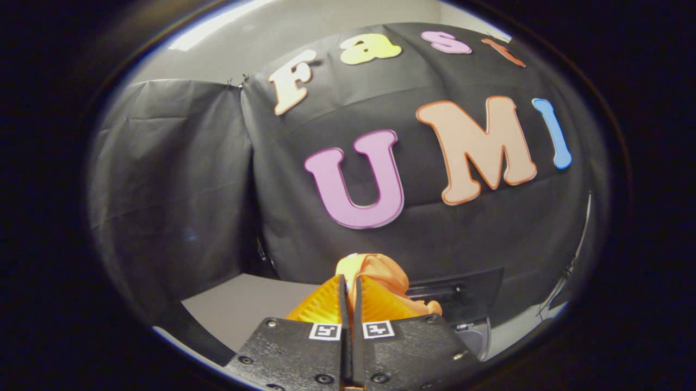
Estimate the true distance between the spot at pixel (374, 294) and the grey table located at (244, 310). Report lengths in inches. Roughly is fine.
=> 15in
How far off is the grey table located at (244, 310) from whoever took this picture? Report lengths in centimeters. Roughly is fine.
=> Estimated at 27cm.
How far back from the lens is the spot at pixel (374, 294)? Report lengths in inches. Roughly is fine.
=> 4in from the camera.
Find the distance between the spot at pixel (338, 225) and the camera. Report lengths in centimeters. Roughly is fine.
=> Approximately 59cm.
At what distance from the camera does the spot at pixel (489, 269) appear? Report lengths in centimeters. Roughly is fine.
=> It's roughly 24cm from the lens.
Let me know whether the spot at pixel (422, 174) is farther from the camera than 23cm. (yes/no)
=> yes
